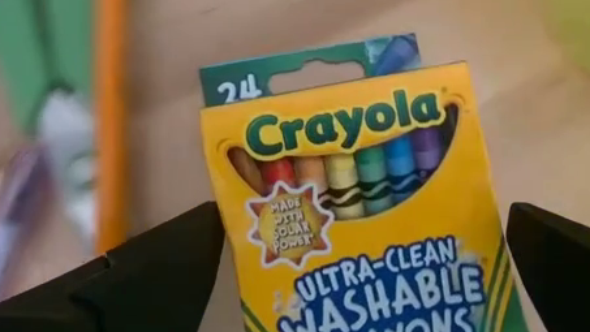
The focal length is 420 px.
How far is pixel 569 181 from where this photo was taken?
0.143 meters

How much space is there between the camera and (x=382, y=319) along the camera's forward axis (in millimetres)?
99

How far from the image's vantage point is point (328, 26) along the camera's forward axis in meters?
0.143

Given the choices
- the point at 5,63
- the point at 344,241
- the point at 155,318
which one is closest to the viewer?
the point at 155,318

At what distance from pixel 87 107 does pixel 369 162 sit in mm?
90

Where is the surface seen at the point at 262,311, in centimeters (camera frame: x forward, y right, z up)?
(10.1, -0.7, -3.4)

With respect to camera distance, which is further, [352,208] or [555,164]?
[555,164]

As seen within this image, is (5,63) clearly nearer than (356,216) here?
No

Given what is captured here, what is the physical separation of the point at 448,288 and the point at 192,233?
0.199 ft

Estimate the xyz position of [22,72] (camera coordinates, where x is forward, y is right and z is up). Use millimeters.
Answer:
(135, -84, 29)

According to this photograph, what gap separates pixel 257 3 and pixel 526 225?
0.359 ft

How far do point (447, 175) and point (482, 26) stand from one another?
78 mm

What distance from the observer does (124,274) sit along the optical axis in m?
0.069

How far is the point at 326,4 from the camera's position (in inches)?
5.63

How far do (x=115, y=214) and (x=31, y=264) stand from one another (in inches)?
1.29

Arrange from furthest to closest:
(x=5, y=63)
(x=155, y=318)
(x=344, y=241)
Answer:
(x=5, y=63)
(x=344, y=241)
(x=155, y=318)

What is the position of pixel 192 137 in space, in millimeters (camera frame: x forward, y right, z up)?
(142, -34, 10)

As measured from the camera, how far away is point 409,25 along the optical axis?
14.5 centimetres

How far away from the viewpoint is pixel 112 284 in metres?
0.066

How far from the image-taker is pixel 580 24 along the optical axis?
0.149 m

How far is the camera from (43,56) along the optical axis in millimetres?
135

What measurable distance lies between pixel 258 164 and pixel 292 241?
2.0 cm

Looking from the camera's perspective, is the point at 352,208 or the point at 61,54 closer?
the point at 352,208
